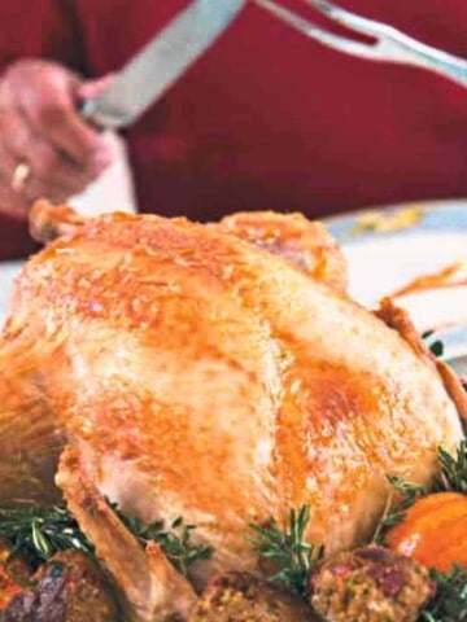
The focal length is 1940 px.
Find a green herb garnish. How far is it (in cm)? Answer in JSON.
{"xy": [169, 541], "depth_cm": 124.1}
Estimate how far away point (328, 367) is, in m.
1.302
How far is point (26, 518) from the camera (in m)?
1.282
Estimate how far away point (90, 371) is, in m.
1.293
